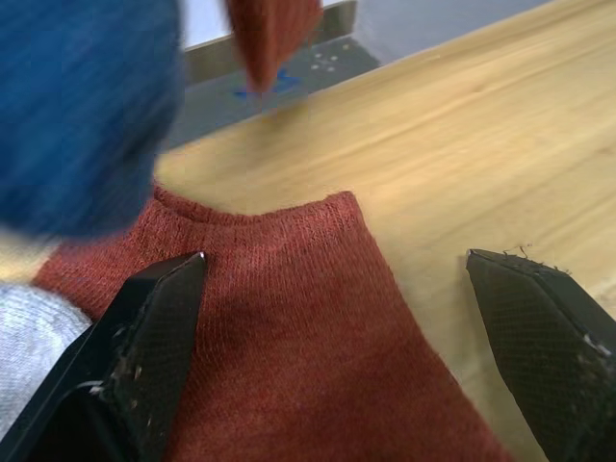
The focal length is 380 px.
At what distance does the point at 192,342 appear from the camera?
86 mm

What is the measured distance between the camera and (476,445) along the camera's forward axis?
7.6cm

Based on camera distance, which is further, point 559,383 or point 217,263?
point 217,263

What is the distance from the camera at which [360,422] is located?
0.271 ft

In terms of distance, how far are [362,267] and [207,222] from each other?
4.7 cm

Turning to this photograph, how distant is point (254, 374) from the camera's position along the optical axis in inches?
3.49

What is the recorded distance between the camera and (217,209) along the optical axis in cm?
11.6

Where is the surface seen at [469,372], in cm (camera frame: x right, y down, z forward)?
(4.0, 3.5, 9.1)

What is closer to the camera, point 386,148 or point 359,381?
point 359,381

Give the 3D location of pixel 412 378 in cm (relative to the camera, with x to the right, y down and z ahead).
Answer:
(2.5, 3.5, 8.6)

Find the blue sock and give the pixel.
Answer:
(88,107)

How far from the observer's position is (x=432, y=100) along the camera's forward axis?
142 mm

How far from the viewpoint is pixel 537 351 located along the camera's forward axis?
0.072 meters

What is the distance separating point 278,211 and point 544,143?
96 millimetres

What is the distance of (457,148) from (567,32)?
86 mm

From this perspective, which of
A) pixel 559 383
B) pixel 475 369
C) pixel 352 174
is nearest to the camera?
pixel 559 383

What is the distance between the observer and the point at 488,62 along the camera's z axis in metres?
0.152
